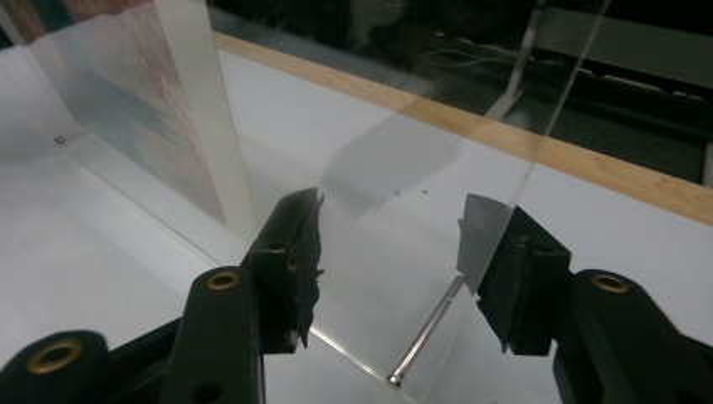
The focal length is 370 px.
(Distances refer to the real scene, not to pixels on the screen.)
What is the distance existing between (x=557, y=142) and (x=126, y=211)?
38.2cm

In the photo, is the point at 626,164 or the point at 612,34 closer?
the point at 626,164

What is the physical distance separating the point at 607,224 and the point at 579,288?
238 millimetres

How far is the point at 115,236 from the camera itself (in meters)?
0.245

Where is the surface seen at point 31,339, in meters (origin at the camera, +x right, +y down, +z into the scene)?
(-0.174, 0.073, 0.195)

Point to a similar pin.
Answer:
(424, 330)

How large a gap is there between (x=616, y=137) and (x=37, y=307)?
1.791m

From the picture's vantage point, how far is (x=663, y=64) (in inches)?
53.62

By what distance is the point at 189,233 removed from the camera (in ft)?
0.765

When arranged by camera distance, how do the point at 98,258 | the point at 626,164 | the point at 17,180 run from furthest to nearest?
the point at 626,164 → the point at 17,180 → the point at 98,258

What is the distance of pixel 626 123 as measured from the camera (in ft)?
5.027

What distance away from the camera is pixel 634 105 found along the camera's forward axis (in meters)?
1.630

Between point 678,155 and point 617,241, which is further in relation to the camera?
point 678,155

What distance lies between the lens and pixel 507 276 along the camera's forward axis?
0.258ft

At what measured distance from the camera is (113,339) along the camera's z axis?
19.6cm

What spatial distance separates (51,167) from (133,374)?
0.316m

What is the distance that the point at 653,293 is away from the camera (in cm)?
22.1

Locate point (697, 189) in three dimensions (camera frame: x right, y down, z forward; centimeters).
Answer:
(29.5, -1.2, 31.3)
